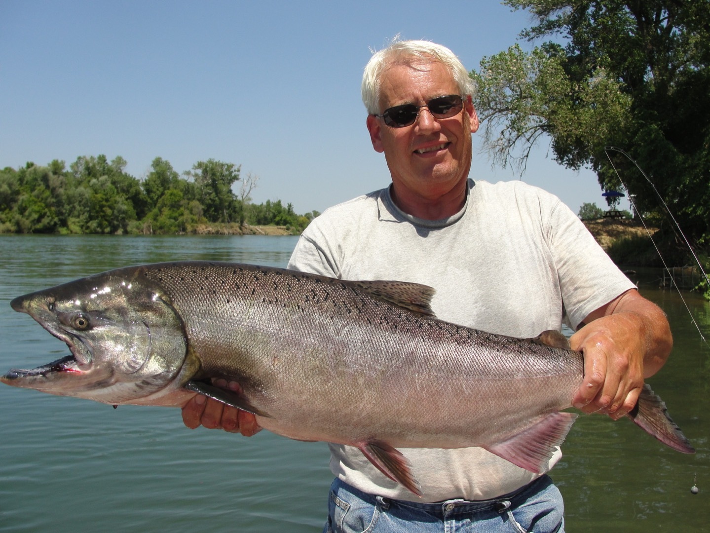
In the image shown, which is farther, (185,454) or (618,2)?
(618,2)

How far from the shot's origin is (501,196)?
10.2ft

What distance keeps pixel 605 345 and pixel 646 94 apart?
90.8 ft

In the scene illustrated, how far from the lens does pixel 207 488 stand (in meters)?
6.41

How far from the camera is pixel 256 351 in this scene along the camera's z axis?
8.38 ft

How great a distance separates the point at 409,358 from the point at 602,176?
3695 cm

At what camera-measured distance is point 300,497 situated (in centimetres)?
625

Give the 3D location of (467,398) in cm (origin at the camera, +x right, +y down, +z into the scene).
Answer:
(46, 55, 259)

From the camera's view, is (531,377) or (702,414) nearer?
(531,377)

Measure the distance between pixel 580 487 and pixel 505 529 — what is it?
4.27 meters

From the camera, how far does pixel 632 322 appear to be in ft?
8.33

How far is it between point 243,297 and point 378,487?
1015 millimetres

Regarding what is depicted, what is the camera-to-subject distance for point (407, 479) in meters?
2.50

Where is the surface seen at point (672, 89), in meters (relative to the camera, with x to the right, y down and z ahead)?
(13.87, -7.73, 27.27)

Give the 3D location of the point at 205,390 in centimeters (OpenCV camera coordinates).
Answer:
(-59, 49, 249)

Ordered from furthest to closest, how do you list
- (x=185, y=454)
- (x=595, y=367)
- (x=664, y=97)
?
(x=664, y=97), (x=185, y=454), (x=595, y=367)

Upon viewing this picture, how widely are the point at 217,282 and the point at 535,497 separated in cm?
169

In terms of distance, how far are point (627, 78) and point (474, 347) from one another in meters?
31.9

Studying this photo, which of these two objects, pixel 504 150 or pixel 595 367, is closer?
pixel 595 367

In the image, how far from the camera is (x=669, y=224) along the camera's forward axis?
2431cm

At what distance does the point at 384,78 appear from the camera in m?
3.23

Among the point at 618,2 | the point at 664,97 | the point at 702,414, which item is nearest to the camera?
the point at 702,414

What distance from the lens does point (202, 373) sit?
2.57m
